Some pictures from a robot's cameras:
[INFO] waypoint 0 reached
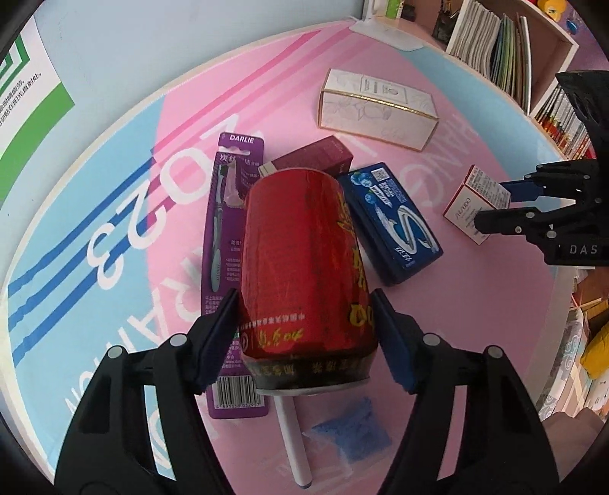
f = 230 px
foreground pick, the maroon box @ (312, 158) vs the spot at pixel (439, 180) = the maroon box @ (312, 158)
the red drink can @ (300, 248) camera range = 10 cm
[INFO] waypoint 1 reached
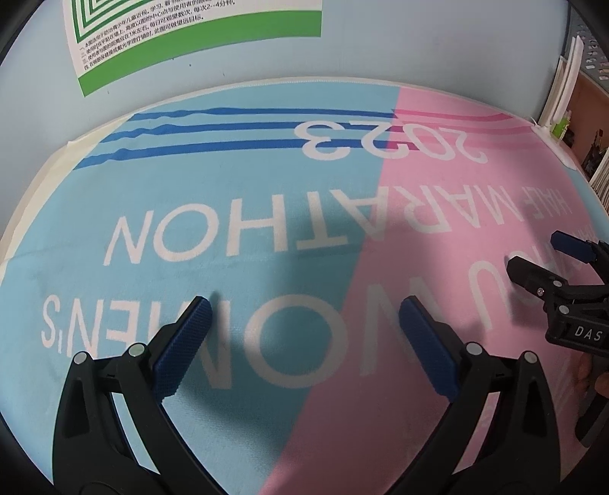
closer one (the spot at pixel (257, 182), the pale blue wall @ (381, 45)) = the spot at pixel (257, 182)
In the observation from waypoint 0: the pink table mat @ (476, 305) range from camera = 15 cm
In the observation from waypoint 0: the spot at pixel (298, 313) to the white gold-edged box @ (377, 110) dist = 18 cm
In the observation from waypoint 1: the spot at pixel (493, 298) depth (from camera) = 11 cm
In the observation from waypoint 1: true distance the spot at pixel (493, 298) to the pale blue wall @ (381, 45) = 41 cm
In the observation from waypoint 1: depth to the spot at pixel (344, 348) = 10 cm
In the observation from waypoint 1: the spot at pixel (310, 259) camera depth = 13 cm
